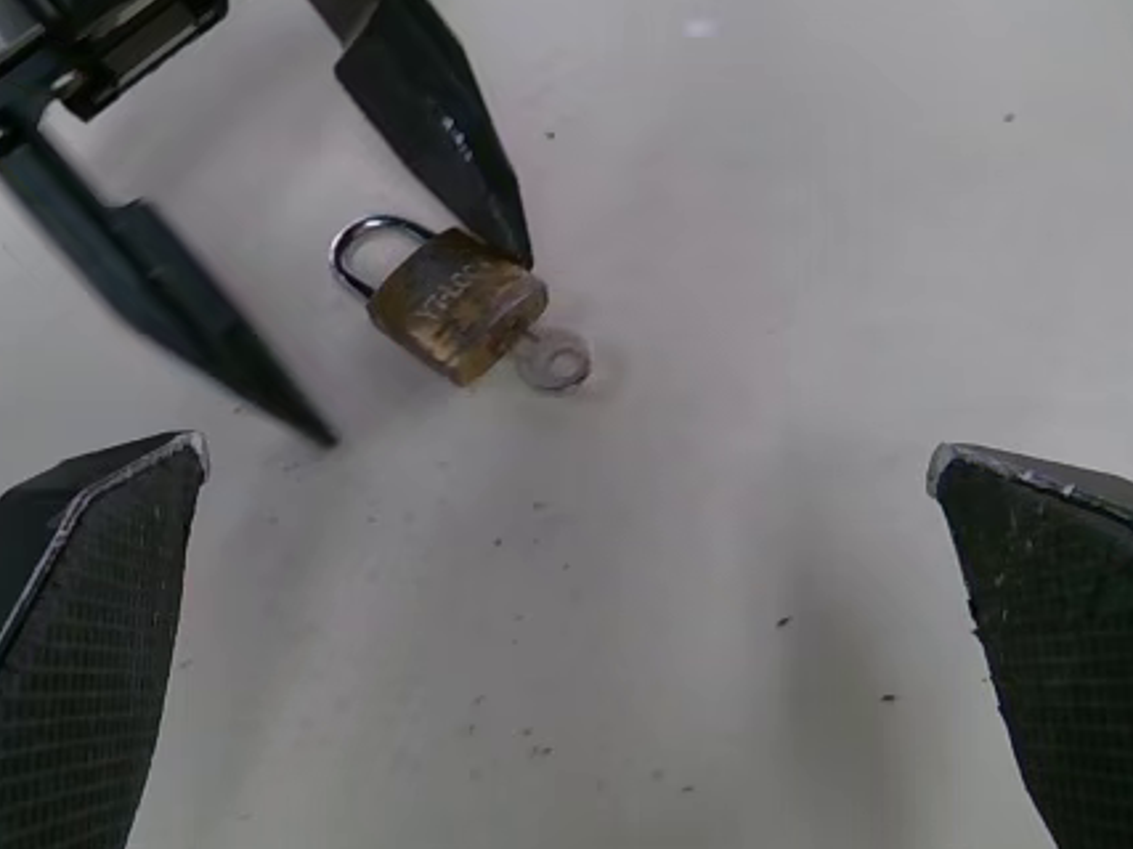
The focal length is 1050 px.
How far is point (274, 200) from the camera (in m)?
0.200
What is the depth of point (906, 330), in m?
0.163
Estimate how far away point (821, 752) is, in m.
0.129
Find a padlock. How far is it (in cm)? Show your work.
Position in the image: (460, 301)
Edges: (394, 341), (468, 237)
Span in pixels = √((468 − 394)² + (341 − 237)²) = 128 px
Real span ≈ 2.2 cm
Depth = focal length × real span / span in pixels = 1050 × 2.2 / 128 = 18.0 cm
